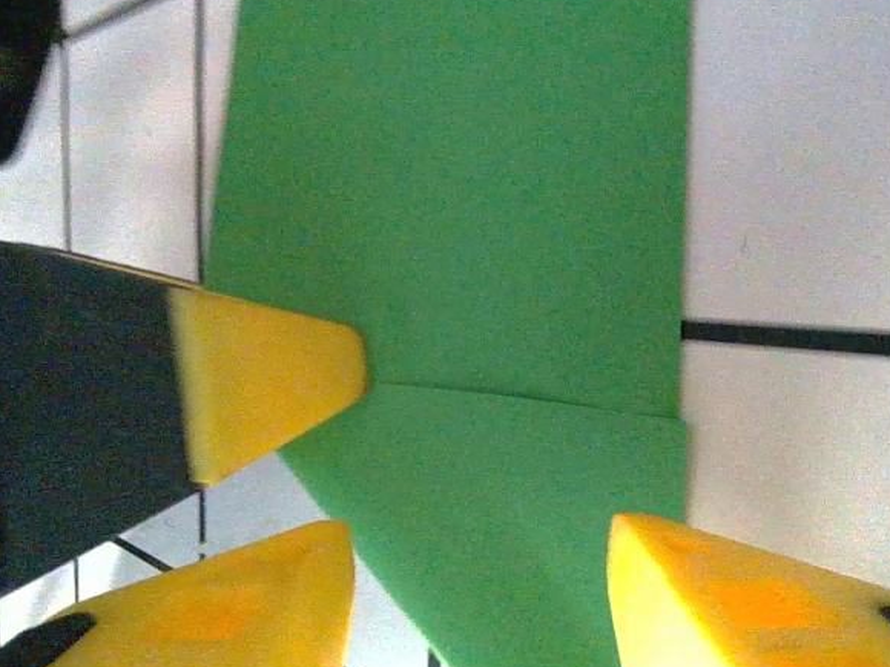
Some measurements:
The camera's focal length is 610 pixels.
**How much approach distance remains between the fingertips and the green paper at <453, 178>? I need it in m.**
0.067

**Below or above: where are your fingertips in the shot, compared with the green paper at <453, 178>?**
Below

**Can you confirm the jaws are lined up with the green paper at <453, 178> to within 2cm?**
No

